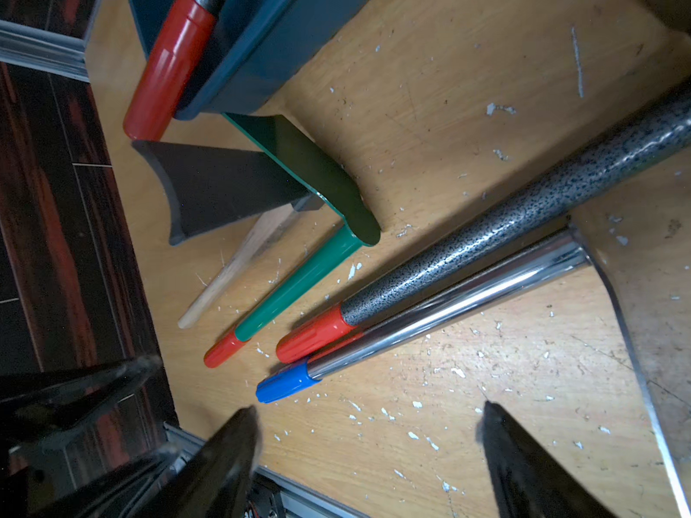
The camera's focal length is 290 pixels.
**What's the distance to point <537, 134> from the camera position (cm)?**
About 15.1 centimeters.

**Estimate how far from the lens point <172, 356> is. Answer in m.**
Depth: 0.577 meters.

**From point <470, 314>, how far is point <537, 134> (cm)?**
Approximately 10.1 centimeters.

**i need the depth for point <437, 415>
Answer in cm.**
Maybe 22.3 centimeters.

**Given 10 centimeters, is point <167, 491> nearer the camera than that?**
yes

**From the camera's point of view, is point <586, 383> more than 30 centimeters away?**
no

